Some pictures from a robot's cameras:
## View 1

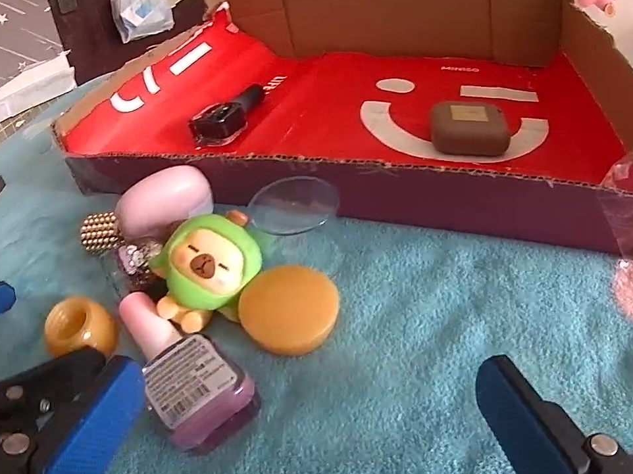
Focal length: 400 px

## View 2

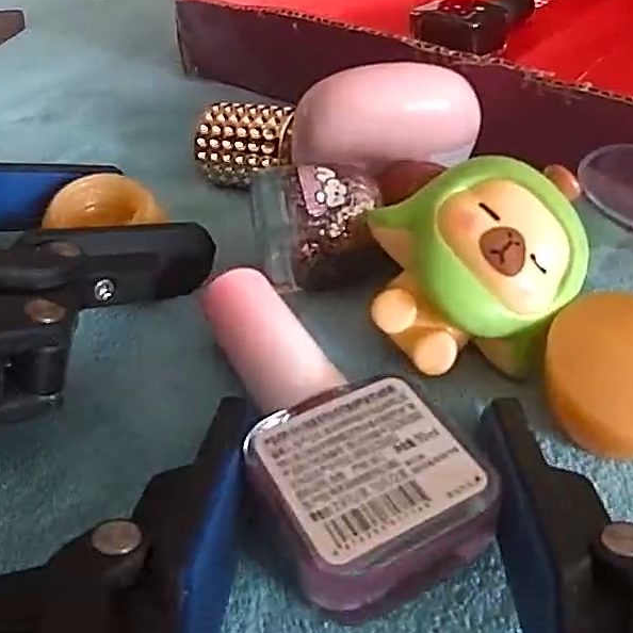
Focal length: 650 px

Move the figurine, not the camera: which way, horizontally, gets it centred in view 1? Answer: Right.
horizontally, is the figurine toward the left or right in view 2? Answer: Right.
